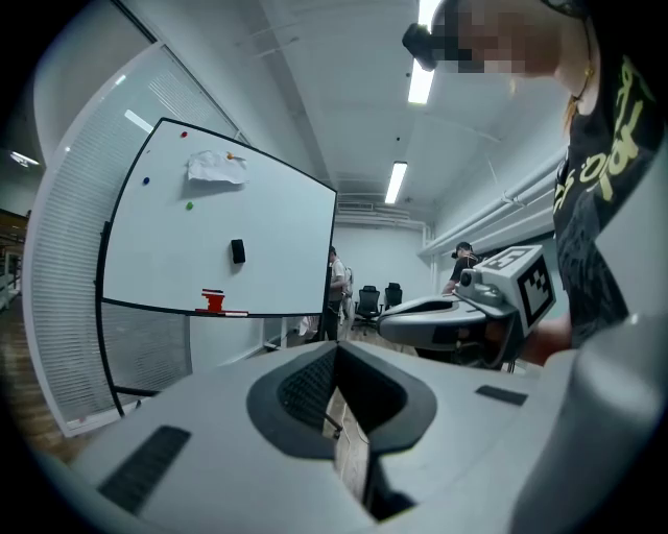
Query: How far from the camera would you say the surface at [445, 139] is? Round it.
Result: about 1.7 meters
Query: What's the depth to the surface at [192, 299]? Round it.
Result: about 0.5 meters
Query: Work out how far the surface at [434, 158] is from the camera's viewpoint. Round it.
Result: about 2.1 meters
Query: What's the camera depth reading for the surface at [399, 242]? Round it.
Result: about 3.6 meters
